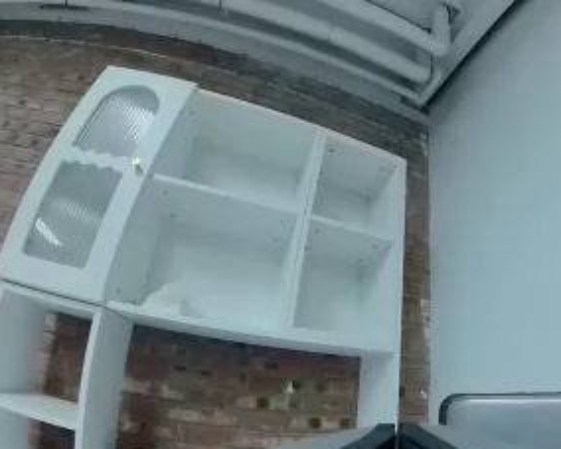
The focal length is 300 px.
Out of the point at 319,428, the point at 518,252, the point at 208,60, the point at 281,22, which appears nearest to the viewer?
the point at 518,252

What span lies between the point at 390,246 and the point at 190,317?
1.851 ft

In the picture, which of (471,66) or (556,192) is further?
(471,66)

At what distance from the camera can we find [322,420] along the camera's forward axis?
33.15 inches

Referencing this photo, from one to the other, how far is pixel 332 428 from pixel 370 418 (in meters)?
0.183

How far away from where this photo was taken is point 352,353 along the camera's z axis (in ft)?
2.560

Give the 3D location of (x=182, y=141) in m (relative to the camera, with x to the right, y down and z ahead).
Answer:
(-0.306, -0.254, 0.980)

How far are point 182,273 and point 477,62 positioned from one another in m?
1.650

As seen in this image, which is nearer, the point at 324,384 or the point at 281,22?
the point at 324,384

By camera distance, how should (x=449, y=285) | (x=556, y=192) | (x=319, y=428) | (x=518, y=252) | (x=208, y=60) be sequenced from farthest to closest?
(x=208, y=60)
(x=449, y=285)
(x=319, y=428)
(x=518, y=252)
(x=556, y=192)

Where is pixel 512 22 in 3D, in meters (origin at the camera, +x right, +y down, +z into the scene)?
(0.990, -1.065, 1.051)

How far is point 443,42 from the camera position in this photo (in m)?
1.126

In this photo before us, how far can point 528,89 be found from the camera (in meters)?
0.856

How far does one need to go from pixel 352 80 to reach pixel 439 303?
1239mm

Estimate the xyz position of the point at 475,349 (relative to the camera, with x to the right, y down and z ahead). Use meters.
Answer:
(0.613, 0.406, 0.767)

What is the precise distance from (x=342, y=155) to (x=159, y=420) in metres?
0.996

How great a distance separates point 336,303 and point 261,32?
4.095 feet

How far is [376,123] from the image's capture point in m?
1.489

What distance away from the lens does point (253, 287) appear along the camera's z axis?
0.951m

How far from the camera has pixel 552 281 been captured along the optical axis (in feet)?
1.851

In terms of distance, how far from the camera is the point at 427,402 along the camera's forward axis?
2.953ft

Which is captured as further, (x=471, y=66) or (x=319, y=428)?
(x=471, y=66)

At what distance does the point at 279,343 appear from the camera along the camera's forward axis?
762 mm
